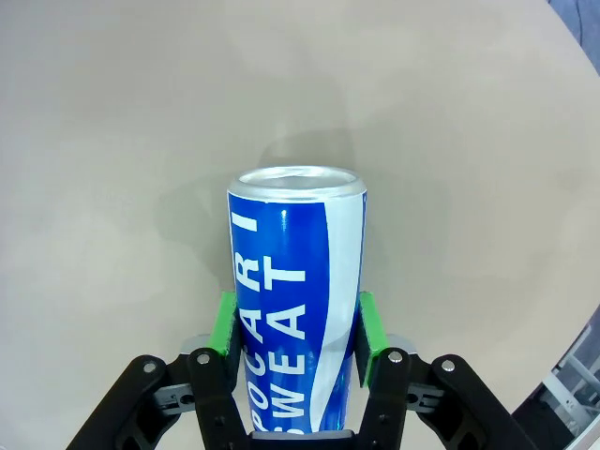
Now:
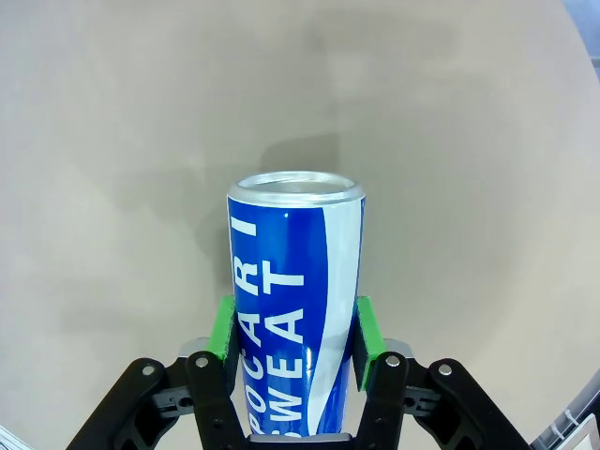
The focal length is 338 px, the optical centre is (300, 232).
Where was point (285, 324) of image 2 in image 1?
moved
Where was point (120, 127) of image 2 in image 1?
out of view
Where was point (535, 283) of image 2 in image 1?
[177, 109]
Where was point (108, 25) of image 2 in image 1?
out of view
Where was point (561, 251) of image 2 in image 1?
[221, 41]
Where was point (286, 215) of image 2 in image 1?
moved
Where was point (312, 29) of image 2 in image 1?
out of view
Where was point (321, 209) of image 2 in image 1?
moved
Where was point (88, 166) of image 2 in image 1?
out of view
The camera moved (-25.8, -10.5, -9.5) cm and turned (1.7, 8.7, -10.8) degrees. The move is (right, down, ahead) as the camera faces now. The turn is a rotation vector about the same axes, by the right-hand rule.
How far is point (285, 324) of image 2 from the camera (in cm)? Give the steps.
In image 1: it moved, so can't triangulate
Depth by eye: about 11.5 cm
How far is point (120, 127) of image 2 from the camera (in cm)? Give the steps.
In image 1: out of view, so can't triangulate
Depth by eye: about 13.7 cm
